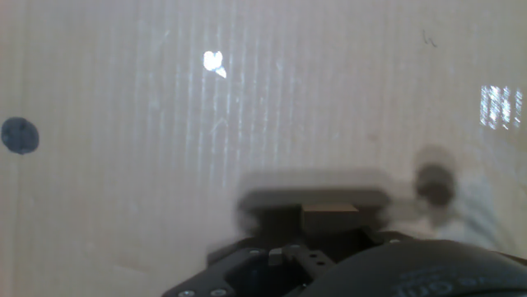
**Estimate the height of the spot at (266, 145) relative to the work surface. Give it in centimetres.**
0.0 centimeters

